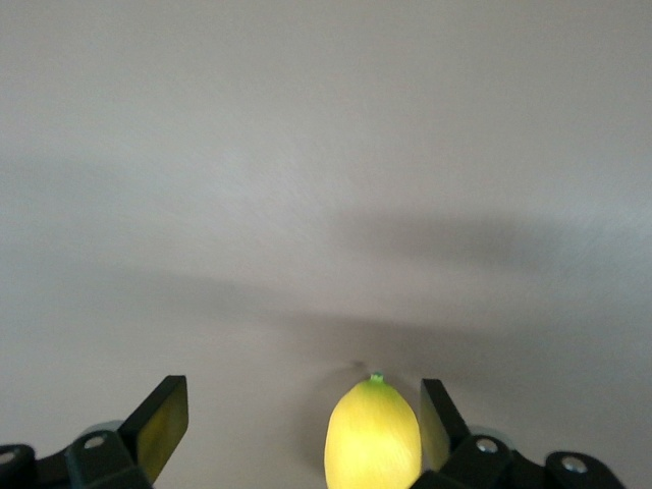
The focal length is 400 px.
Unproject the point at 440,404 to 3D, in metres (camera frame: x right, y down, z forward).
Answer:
(0.037, 0.051, 0.129)

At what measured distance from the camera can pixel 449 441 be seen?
115mm

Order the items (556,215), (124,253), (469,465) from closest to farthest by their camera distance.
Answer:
(469,465)
(556,215)
(124,253)

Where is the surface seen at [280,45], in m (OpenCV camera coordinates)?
(-0.034, -0.143, 0.275)

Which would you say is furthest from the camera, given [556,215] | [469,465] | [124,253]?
[124,253]

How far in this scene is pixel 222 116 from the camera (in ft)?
0.930

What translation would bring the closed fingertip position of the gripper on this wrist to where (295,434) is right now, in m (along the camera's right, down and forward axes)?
(-0.015, 0.079, 0.135)

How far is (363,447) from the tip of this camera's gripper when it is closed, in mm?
103

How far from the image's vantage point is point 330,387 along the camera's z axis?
29.4 centimetres

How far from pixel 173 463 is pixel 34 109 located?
29.4 cm

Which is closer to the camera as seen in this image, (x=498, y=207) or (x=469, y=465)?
(x=469, y=465)

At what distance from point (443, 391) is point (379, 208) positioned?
0.529ft

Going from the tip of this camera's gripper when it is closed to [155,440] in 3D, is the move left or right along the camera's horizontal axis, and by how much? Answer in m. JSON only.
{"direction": "left", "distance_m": 0.044}

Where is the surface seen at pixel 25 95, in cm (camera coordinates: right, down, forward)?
(-22.9, -11.6, 29.6)

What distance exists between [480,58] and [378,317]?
0.191m

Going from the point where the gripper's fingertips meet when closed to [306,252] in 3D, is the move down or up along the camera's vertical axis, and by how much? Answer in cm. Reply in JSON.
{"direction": "up", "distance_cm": 6.0}

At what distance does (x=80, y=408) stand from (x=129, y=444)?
25.9 centimetres

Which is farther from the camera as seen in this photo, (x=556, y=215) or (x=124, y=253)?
(x=124, y=253)

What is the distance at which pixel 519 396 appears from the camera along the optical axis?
0.281 metres

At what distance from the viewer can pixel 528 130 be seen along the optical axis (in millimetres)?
265

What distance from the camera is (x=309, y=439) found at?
299 millimetres

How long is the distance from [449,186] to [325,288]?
0.113 meters

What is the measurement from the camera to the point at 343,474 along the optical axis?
243 millimetres

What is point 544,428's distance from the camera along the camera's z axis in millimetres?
281

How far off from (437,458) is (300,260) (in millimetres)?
183

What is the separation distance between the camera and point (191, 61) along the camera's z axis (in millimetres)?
282

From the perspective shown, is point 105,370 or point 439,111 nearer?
point 439,111
